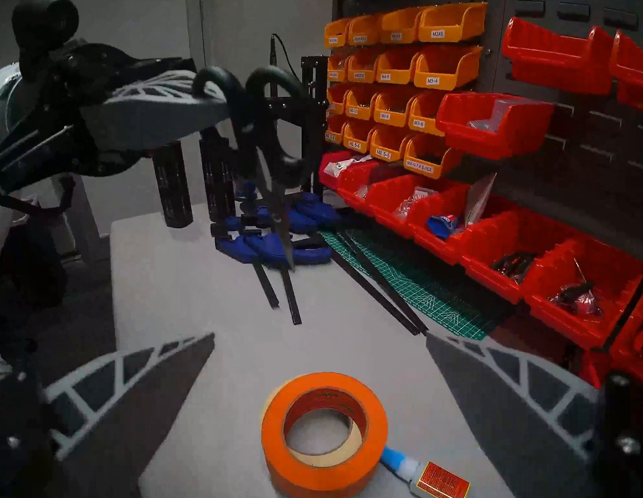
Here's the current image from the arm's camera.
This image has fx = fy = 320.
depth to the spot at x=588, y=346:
31.6 cm
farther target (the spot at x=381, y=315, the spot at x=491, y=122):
the spot at x=381, y=315
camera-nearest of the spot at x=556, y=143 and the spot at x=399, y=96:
the spot at x=556, y=143
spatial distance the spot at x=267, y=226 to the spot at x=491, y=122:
46.2 cm
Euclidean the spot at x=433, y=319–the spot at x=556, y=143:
33.4 cm
